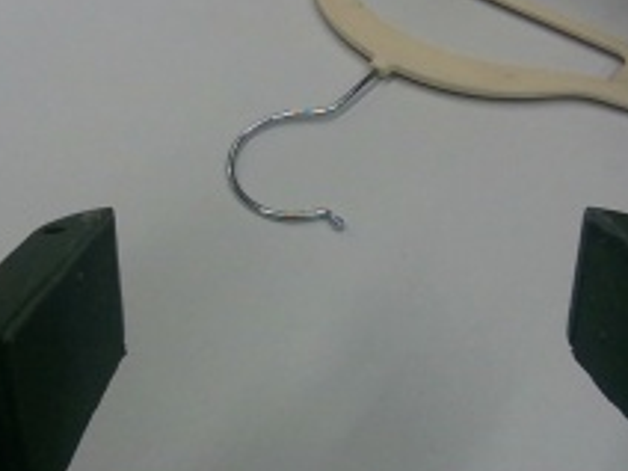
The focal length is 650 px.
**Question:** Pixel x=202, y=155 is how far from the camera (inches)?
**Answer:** 8.9

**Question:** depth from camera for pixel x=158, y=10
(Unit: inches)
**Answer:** 10.7

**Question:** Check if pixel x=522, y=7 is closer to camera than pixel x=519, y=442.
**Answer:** no

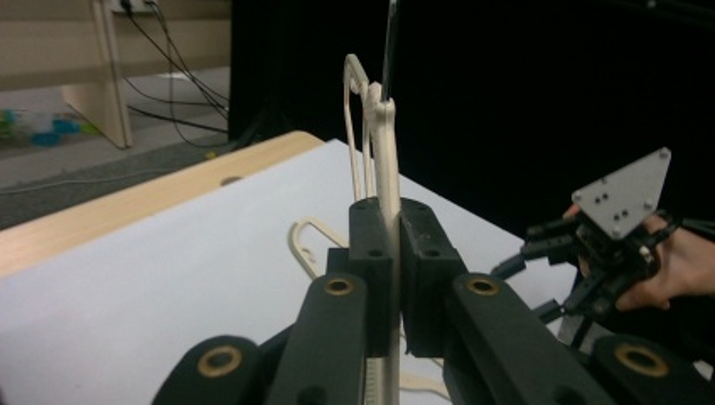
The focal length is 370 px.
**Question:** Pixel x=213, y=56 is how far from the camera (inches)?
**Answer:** 62.4

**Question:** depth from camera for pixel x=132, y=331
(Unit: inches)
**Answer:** 14.0

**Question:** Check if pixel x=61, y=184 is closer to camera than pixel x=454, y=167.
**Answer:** no

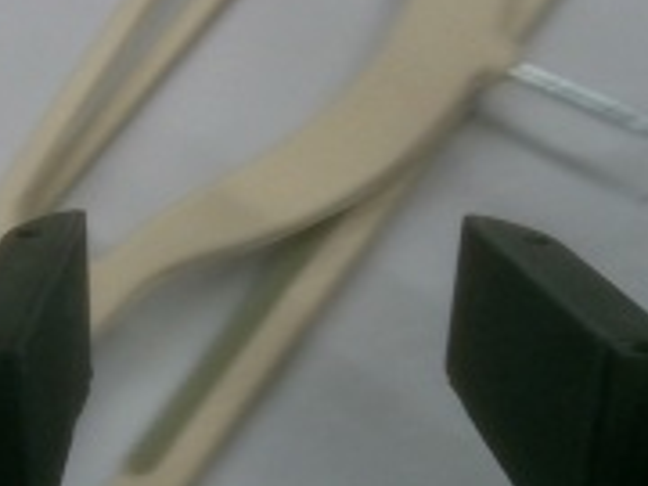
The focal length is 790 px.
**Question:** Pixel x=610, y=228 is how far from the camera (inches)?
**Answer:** 6.4

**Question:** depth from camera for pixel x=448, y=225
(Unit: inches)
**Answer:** 6.4

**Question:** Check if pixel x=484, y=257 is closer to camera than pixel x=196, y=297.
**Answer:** yes

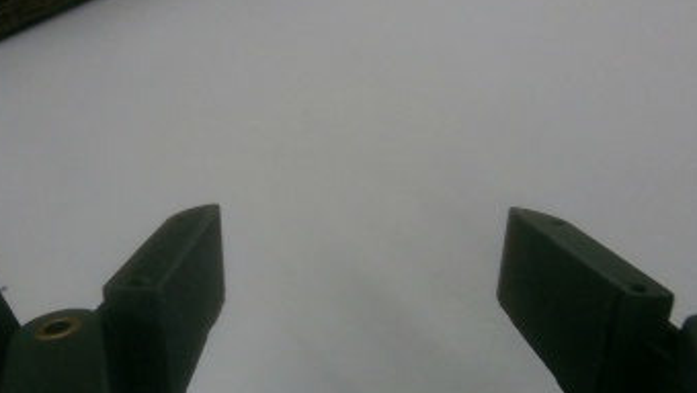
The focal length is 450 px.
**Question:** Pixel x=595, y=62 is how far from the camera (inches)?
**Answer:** 11.3

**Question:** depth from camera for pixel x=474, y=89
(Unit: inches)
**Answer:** 10.9

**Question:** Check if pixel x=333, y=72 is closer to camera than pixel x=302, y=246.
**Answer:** no

